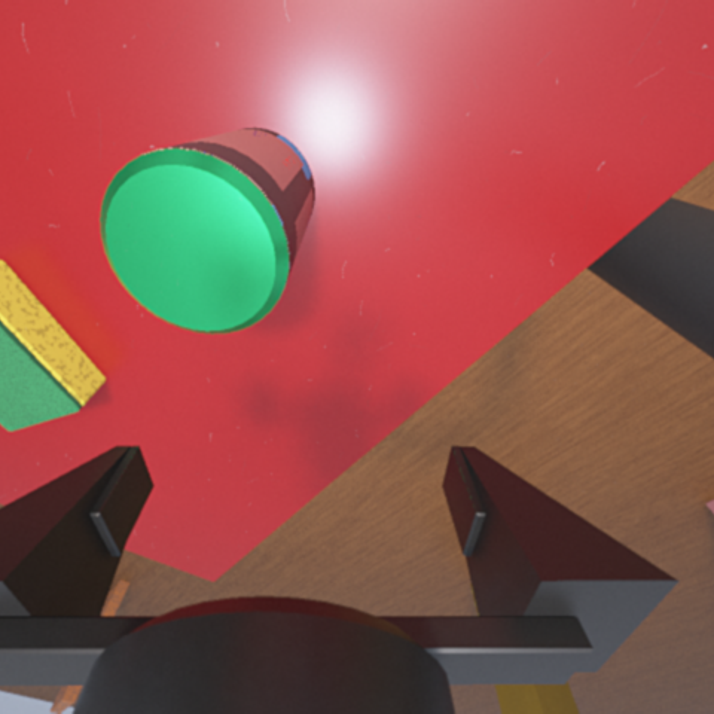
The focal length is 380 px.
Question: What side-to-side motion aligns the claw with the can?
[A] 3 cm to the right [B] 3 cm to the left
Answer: [B] 3 cm to the left

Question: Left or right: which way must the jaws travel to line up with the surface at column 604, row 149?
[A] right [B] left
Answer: [A] right

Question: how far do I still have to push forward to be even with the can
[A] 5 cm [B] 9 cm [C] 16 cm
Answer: [A] 5 cm

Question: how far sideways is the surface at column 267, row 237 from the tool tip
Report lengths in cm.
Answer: 1 cm to the left

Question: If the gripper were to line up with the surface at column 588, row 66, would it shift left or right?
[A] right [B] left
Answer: [A] right

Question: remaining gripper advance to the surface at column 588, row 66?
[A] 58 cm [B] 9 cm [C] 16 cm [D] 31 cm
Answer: [C] 16 cm

